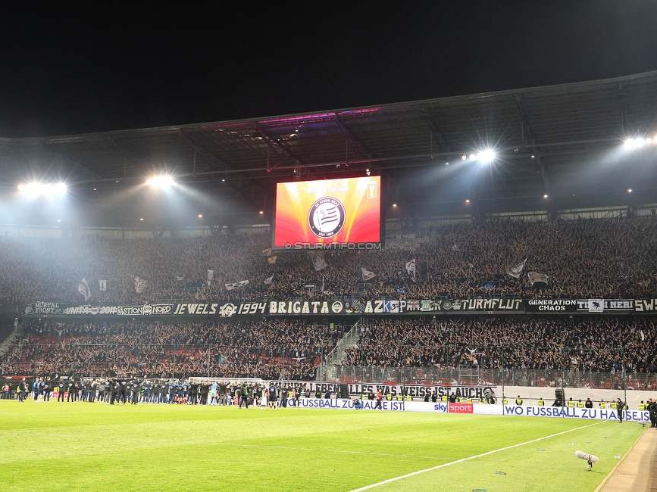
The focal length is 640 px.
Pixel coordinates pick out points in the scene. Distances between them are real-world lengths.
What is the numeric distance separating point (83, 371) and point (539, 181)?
36.6 metres

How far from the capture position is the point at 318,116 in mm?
36256

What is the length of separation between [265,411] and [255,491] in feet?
83.1

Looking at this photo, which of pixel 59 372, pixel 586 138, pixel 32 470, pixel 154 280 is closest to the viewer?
pixel 32 470

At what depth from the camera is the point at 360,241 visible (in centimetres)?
3814

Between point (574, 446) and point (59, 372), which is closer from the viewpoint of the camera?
point (574, 446)

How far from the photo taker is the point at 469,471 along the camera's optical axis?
1195 centimetres

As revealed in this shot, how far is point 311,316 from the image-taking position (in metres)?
49.9

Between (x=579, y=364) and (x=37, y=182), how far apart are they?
128 feet

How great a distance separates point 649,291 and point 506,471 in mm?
33173

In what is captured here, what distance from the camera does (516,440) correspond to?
19621 mm

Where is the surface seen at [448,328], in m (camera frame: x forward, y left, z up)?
(45.36, -8.60, -5.92)

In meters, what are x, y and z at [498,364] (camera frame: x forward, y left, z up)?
(41.06, -10.97, -7.66)

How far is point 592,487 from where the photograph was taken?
1083 cm

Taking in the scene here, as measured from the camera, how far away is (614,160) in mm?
41739

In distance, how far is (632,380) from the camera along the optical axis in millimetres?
36003

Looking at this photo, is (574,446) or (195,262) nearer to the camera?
(574,446)

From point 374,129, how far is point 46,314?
3342 centimetres

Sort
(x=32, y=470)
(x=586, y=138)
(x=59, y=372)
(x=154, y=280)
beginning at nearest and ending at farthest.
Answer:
(x=32, y=470) → (x=586, y=138) → (x=59, y=372) → (x=154, y=280)

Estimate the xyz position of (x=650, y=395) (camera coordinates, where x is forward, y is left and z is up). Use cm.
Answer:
(3540, -1798, -836)

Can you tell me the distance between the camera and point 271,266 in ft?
176

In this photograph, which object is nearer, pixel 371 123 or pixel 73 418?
pixel 73 418

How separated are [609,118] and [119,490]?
33.7 metres
